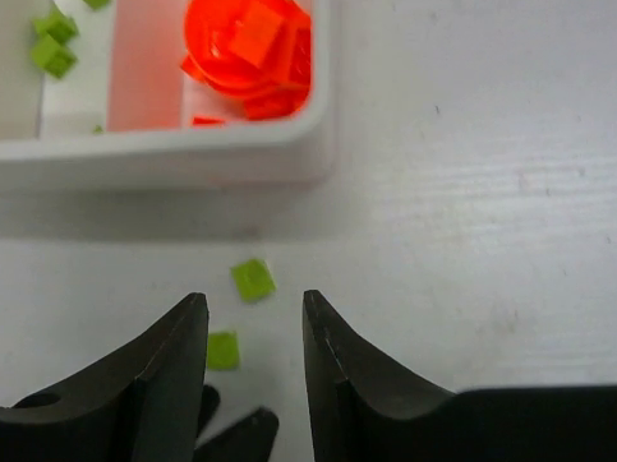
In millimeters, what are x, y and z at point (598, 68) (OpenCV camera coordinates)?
(120, -68, 218)

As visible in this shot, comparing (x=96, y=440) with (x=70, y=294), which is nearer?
(x=96, y=440)

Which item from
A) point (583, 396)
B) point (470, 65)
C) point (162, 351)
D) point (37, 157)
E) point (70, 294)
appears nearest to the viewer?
point (583, 396)

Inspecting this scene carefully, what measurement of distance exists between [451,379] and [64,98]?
0.791 ft

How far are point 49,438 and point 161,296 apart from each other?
0.689 ft

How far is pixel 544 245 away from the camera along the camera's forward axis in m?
0.214

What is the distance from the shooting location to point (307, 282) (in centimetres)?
23.2

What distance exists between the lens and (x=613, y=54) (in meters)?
0.218

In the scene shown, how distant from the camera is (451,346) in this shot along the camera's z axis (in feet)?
0.709

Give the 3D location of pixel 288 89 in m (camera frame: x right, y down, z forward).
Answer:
(-0.009, -0.061, 0.221)

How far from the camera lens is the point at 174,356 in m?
0.096

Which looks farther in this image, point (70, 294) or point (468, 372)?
point (70, 294)

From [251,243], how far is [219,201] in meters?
0.027

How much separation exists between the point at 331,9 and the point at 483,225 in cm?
11.8

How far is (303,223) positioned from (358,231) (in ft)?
0.084

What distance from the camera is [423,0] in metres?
0.237

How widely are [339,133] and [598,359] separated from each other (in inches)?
5.60

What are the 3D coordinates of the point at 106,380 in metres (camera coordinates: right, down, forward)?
(-0.033, 0.025, 0.080)

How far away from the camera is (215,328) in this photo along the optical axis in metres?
0.239

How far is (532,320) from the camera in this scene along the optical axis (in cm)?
21.1

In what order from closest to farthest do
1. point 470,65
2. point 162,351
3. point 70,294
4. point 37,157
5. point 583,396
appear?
point 583,396, point 162,351, point 37,157, point 470,65, point 70,294

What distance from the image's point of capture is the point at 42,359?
0.256 meters
